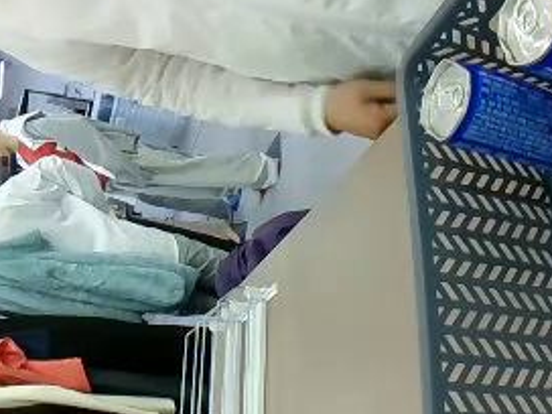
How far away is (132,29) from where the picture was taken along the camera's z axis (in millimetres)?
749

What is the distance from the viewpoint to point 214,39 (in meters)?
0.763

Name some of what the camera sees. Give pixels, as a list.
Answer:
- blue cans [522,114]
- basket [512,352]

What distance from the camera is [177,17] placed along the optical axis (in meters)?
0.741

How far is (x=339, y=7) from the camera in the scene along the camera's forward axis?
72.9 cm

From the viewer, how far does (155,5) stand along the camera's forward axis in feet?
2.402

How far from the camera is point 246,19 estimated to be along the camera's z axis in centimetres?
74.4
